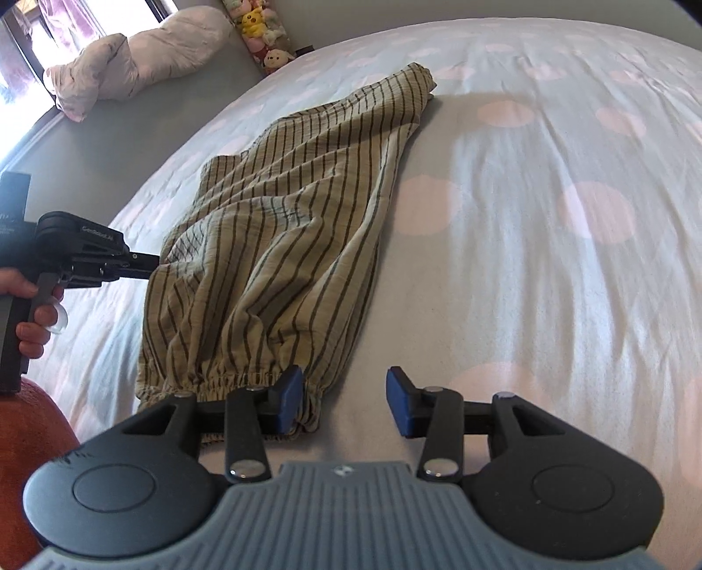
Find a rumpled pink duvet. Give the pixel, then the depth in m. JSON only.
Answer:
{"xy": [131, 74], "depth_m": 0.964}

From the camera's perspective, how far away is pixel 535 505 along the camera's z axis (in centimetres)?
4.2

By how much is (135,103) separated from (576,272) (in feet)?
5.740

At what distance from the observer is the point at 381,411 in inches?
6.80

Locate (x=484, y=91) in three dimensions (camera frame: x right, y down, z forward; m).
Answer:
(0.184, -0.269, 0.345)

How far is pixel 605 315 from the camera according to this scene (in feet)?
0.486

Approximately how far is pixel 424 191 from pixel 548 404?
195 mm

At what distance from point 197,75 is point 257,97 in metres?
1.098

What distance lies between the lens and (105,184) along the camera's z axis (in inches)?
44.56

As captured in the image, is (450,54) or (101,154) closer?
(450,54)

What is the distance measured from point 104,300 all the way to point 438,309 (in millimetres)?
455

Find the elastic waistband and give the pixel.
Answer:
(246,379)

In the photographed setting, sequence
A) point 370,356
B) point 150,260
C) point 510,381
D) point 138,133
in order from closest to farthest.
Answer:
point 510,381 → point 370,356 → point 150,260 → point 138,133

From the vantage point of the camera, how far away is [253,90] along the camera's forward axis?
85.9 centimetres

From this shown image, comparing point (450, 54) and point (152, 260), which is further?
point (450, 54)

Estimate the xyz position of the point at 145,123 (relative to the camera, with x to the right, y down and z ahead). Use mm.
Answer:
(-959, -831, 1217)

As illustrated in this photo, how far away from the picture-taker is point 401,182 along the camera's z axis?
284mm

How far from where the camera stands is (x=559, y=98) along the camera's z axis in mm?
288

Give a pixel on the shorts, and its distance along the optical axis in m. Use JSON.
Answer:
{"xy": [298, 210], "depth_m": 0.235}

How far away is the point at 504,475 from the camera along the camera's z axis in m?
0.051
